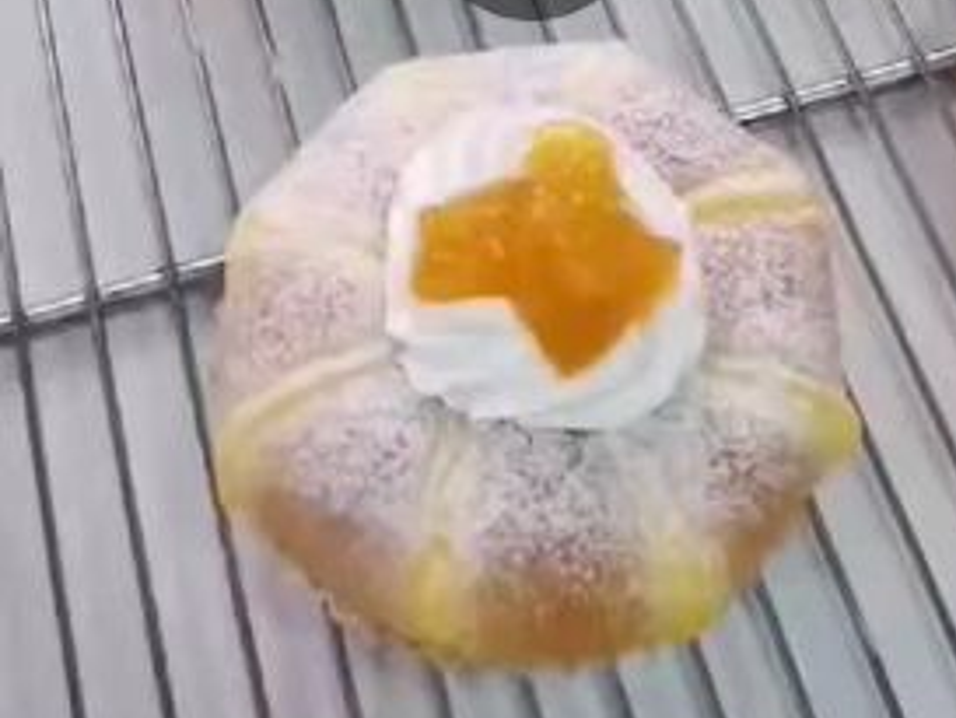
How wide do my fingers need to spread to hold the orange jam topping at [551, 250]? about 4.1 centimeters
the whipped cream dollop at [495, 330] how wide about 5.2 centimeters
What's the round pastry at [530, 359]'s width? about 10.3 centimeters
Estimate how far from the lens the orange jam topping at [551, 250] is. about 55.5 centimeters
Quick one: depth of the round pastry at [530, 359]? about 55.4 centimeters
